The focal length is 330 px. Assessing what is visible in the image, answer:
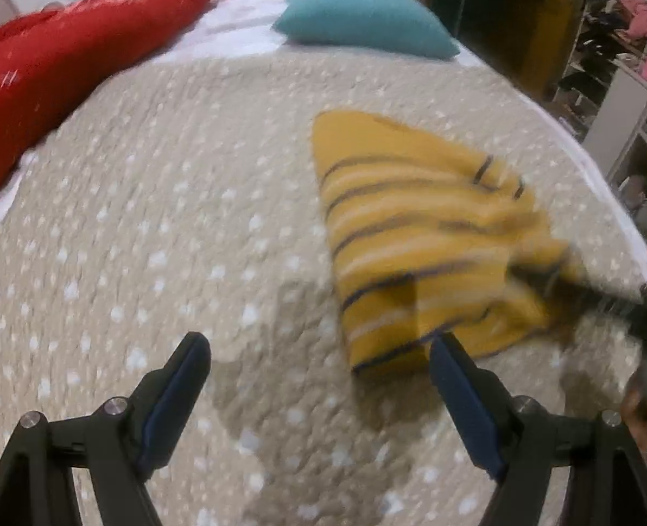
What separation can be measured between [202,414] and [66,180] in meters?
0.325

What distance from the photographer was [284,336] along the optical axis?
0.766ft

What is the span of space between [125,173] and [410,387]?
1.190 feet

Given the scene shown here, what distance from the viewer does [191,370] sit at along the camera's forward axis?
95mm

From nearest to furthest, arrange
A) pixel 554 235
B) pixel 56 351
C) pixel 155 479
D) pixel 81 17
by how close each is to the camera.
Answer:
pixel 155 479 → pixel 56 351 → pixel 554 235 → pixel 81 17

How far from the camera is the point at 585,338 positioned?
0.234 metres

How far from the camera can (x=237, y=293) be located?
9.94 inches

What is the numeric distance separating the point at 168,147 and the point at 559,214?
19.17 inches

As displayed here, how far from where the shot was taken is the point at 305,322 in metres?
0.241

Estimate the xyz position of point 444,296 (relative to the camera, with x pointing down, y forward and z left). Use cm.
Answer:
(2.1, 19.4, -7.4)

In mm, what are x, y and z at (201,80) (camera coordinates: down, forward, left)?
(-292, 453, 198)

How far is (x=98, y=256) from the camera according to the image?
0.259 meters

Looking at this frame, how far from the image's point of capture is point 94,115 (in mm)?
390

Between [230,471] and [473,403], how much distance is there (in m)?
0.163

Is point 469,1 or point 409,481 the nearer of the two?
point 409,481

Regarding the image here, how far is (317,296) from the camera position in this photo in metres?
0.255

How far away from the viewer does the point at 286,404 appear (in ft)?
0.665

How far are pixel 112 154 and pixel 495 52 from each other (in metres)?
3.398

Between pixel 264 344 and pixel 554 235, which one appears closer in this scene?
pixel 264 344

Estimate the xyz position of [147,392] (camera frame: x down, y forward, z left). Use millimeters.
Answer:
(36, 77, 48)

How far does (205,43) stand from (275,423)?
2.637 feet

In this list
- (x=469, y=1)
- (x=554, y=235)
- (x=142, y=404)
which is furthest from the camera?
(x=469, y=1)

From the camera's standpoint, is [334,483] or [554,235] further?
[554,235]
